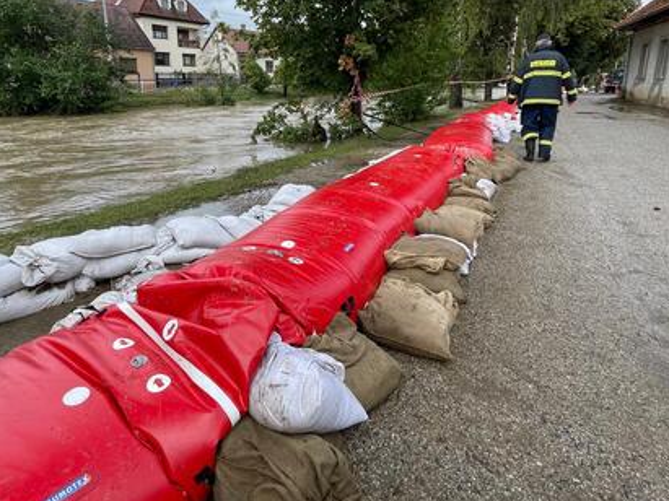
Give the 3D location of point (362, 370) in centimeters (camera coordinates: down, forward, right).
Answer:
(52, 233, 12)

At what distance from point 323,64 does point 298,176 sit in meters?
4.18

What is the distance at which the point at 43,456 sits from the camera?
4.85 feet

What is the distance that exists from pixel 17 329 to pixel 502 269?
3239 mm

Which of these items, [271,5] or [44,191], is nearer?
[44,191]

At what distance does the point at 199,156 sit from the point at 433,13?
17.8 ft

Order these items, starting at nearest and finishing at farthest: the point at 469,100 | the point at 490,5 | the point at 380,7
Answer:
the point at 380,7 < the point at 490,5 < the point at 469,100

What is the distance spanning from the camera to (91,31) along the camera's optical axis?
25.1 m

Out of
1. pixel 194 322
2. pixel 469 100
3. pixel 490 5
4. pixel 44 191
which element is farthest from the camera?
pixel 469 100

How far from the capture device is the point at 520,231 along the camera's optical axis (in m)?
4.81

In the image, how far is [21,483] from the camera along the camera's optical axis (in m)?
1.40

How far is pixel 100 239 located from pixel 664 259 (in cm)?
415

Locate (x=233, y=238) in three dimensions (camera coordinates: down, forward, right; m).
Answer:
(-0.09, 4.04, -0.77)

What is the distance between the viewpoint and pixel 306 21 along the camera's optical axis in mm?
10014

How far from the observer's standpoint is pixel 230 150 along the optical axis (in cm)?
1137

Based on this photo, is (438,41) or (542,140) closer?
(542,140)

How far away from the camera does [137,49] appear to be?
38909mm

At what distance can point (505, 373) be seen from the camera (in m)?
2.70

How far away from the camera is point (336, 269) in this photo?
110 inches

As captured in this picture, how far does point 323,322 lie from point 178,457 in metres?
1.01

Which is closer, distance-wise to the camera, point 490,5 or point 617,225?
point 617,225

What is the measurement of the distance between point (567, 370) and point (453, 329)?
2.04 ft

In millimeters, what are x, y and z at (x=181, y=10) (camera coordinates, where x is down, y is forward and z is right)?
(-21274, 46196, -13578)
